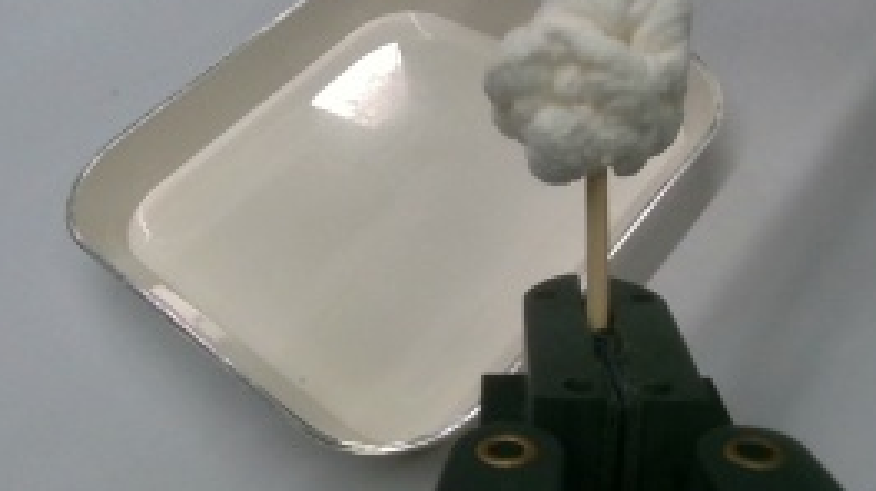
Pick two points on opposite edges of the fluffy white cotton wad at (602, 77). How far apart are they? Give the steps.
Real size ≈ 2.6 cm
Opposite edges: (493, 106), (689, 55)
Size in the image = √((689 − 493)² + (106 − 55)²) = 203 px
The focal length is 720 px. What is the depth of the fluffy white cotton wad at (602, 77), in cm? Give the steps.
Distance = focal length × real size ÷ size in the image = 720 × 2.6 ÷ 203 = 9.2 cm
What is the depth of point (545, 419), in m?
0.08
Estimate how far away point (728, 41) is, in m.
0.24
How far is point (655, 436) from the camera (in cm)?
7.7
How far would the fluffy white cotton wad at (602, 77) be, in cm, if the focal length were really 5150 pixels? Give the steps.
Distance = focal length × real size ÷ size in the image = 5150 × 2.6 ÷ 203 = 66.0 cm
